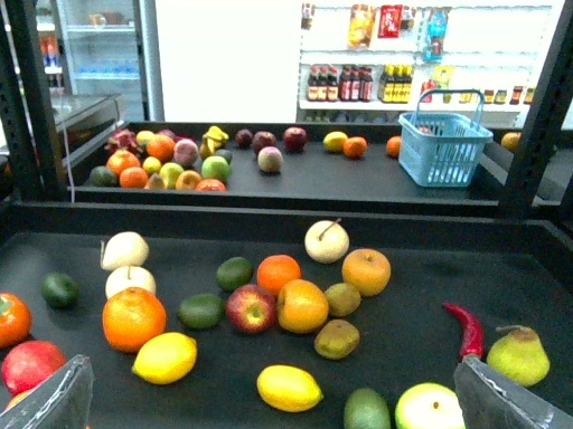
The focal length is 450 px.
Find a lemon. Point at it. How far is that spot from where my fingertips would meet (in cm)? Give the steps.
Where the fingertips would meet: at (269, 373), depth ~ 10.0 cm
Lemon: at (165, 360), depth ~ 61.1 cm
Ahead = object depth - fingertip depth = 61.1 - 10.0 = 51.1 cm
Right of the fingertips ~ -10.2 cm
Down from the fingertips ~ 9.7 cm
Distance = sqrt(ahead**2 + right**2 + down**2) = sqrt(51.1**2 + (-10.2)**2 + 9.7**2) = 53.0 cm
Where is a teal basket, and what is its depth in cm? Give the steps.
Pixel: (441, 153)
Edge pixels: (402, 138), (491, 138)
Apparent span = 491 - 402 = 89 px
Real span ~ 25.6 cm
Distance = focal length * real span / apparent span = 450 * 25.6 / 89 = 129.4 cm
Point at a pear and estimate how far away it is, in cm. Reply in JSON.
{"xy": [518, 356], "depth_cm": 59.5}
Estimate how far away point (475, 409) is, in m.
0.093
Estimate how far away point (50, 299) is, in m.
0.773
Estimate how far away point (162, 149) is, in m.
1.508
